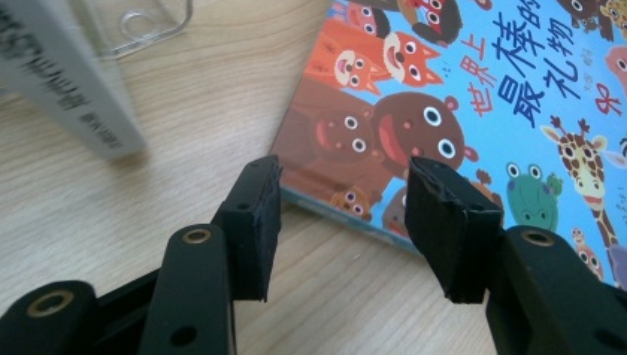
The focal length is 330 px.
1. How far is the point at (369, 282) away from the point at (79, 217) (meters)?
0.109 m
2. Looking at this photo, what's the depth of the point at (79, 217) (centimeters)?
10.7 cm
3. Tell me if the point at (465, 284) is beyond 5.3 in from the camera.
Nope
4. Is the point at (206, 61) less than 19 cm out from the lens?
Yep
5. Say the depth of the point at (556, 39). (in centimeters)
20.0 cm
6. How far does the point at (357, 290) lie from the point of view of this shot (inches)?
5.1 in
